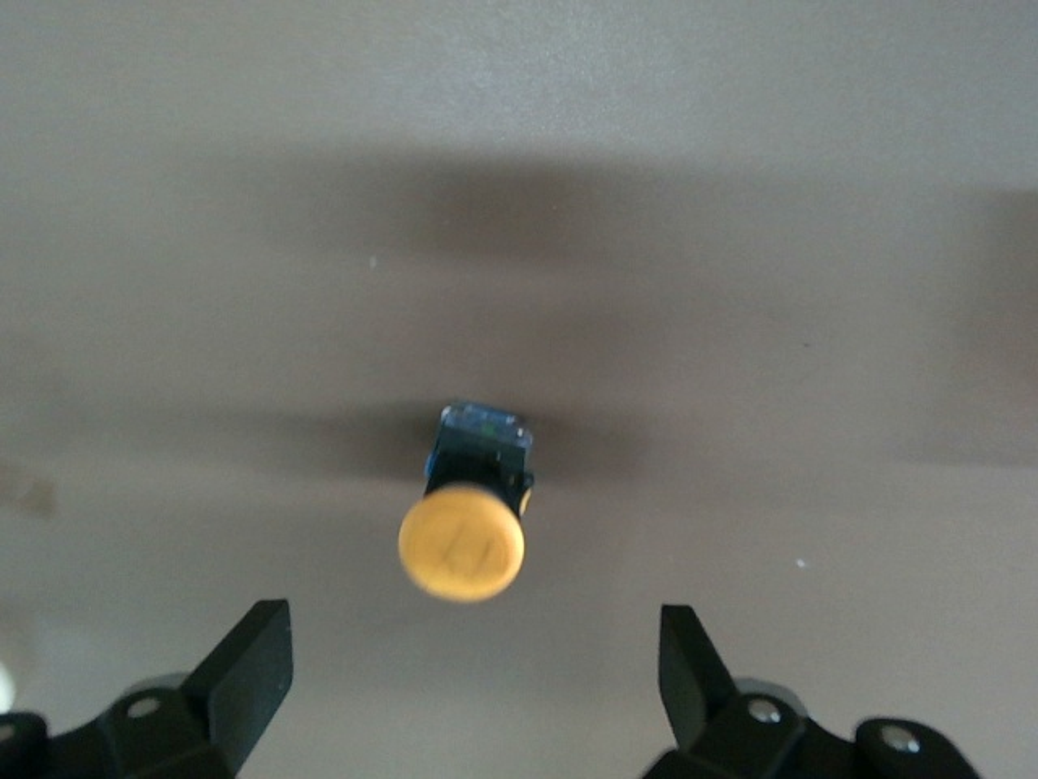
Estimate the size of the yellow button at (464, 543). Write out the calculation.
Physical span: about 3.8 cm
Edges: (399, 543), (523, 543)
Span in the image = 523 - 399 = 124 px
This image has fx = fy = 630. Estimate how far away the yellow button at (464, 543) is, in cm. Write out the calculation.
Distance = focal length * physical span / span in the image = 630 * 3.8 / 124 = 19.3 cm
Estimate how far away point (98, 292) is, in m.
0.240
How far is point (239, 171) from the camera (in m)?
0.223
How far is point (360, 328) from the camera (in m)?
0.245
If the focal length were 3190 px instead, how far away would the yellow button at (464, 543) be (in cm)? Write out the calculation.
Distance = focal length * physical span / span in the image = 3190 * 3.8 / 124 = 97.8 cm
